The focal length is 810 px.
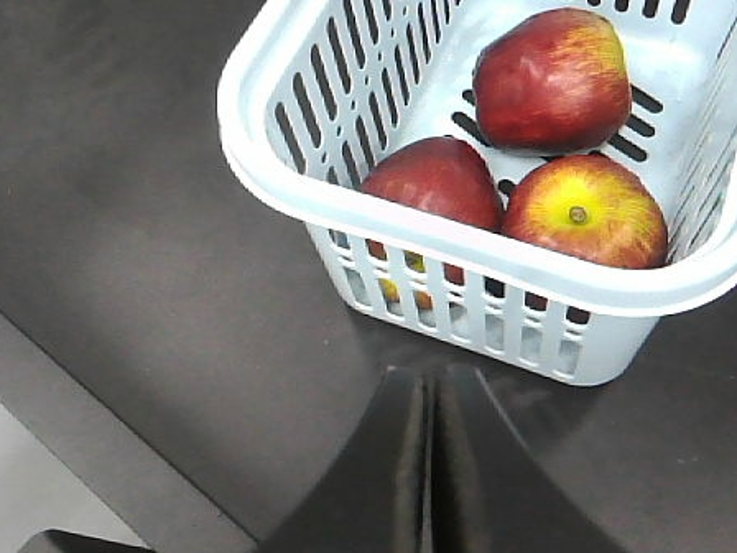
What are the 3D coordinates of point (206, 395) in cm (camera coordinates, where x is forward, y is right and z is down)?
(39.0, -7.5, 5.5)

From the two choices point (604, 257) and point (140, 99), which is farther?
point (140, 99)

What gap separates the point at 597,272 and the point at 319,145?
15.2 cm

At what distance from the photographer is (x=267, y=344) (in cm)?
40.0

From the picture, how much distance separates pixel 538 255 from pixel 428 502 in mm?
149

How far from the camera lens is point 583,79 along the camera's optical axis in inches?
14.85

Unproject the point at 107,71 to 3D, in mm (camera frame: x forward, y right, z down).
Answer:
(500, -157, -124)

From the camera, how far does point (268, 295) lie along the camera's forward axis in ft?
1.357

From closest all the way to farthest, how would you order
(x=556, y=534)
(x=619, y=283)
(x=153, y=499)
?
(x=556, y=534) → (x=619, y=283) → (x=153, y=499)

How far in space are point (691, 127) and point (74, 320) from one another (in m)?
0.337

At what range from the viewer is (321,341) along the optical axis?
1.308 feet

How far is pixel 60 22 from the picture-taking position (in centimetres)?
52.4

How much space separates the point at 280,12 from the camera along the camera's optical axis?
30.5 cm

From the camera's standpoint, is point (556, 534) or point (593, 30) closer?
point (556, 534)

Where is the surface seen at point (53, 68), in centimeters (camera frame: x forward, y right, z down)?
(50.3, -18.9, -12.6)

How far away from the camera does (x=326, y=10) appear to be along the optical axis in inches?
12.62

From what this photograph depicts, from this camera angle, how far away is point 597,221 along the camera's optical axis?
1.072ft

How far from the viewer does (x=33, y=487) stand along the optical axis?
117.7 centimetres

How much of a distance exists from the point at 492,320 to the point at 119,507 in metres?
0.164

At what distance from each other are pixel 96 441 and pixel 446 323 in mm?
148

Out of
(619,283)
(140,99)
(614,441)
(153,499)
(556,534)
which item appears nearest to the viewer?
(556,534)

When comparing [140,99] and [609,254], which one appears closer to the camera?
[609,254]

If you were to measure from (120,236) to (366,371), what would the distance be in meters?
0.153
